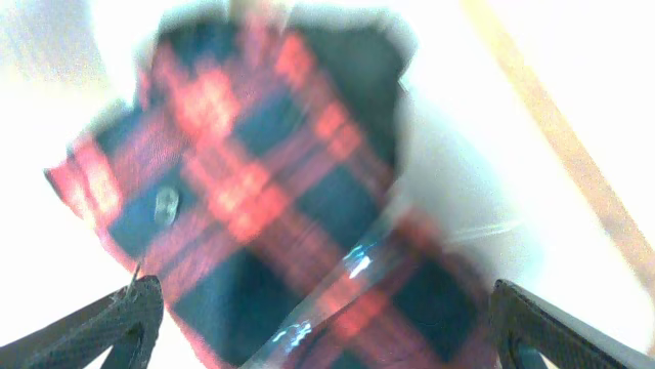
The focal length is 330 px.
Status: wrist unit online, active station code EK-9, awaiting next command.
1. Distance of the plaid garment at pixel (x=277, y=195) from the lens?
0.197m
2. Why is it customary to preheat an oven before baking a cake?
Preheating ensures that the cake begins baking at the correct temperature and rises evenly.
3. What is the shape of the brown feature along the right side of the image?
A long, straight strip
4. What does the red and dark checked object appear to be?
A piece of plaid fabric
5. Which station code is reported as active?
EK-9
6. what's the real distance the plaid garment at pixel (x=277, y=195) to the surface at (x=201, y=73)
0.088m
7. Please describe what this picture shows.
The picture shows a blurry, close view of red and dark plaid fabric on a pale surface, with dark gripper fingers visible at the lower corners.
